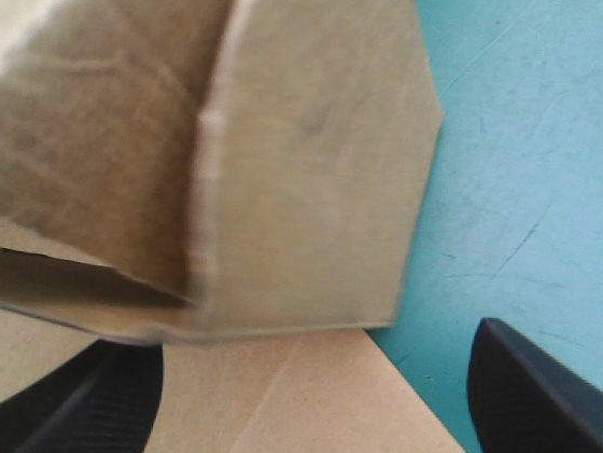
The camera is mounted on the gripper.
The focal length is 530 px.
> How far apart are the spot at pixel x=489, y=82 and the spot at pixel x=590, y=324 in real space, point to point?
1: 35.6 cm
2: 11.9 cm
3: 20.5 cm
2
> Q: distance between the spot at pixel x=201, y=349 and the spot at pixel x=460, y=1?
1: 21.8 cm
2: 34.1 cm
1
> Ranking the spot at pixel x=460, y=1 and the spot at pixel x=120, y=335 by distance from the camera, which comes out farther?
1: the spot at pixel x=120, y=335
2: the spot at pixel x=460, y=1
2
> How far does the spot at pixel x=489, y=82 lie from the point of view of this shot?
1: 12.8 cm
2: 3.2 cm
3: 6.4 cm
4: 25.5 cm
4
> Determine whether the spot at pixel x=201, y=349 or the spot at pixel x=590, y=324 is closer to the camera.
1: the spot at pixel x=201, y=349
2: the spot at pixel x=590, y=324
2
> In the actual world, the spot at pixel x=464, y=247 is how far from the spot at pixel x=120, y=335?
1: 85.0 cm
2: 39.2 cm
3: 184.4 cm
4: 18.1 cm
4
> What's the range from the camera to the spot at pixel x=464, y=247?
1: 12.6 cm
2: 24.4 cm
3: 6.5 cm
2
